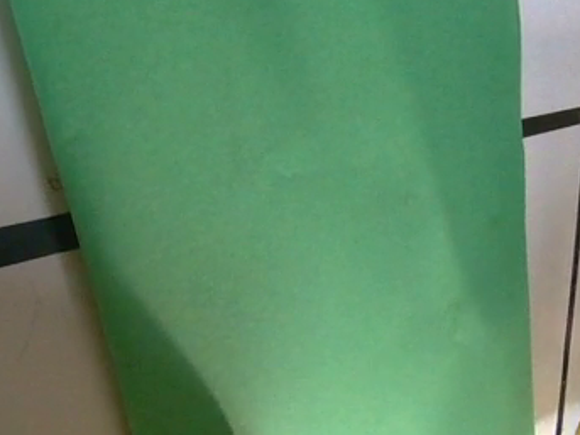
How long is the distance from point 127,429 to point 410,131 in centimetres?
6.4

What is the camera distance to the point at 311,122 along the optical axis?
9.3 centimetres

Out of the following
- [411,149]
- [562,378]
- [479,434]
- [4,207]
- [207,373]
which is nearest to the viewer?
[4,207]

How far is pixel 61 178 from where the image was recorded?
0.067 metres

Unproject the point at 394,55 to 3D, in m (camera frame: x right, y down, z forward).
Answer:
(0.016, -0.025, 0.105)

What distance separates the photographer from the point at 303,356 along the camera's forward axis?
9.9cm

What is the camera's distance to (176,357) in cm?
8.2

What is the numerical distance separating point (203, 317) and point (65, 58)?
3.6 cm

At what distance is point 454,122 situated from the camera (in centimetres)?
11.9

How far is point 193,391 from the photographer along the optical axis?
0.277ft

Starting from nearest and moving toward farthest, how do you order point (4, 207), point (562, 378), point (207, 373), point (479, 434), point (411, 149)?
point (4, 207), point (207, 373), point (411, 149), point (479, 434), point (562, 378)

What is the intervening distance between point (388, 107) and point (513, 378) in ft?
0.266

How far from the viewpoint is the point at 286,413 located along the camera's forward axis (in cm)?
9.8

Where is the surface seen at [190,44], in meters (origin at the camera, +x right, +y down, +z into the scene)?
(-0.011, -0.020, 0.077)

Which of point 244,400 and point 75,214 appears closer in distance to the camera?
point 75,214

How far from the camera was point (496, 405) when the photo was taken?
150mm

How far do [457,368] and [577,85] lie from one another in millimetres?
70

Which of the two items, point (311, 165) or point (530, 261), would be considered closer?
point (311, 165)

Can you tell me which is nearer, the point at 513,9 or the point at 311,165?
the point at 311,165

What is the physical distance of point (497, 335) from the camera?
14.5 centimetres

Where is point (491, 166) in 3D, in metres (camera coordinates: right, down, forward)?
(0.038, -0.010, 0.131)
